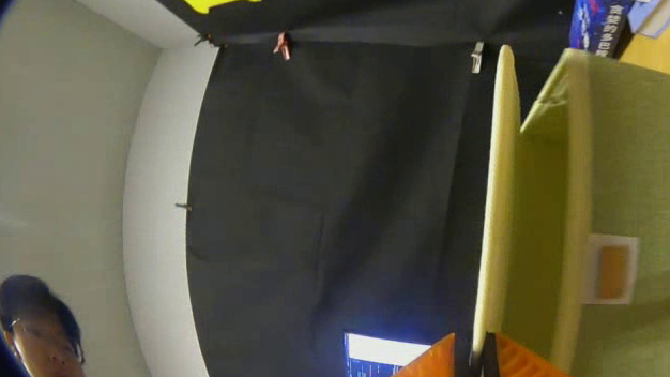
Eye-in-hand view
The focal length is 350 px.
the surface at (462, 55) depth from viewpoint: 997 millimetres.
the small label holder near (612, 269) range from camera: 126 millimetres.
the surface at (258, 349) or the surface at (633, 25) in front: The surface at (633, 25).
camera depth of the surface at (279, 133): 1291 millimetres.
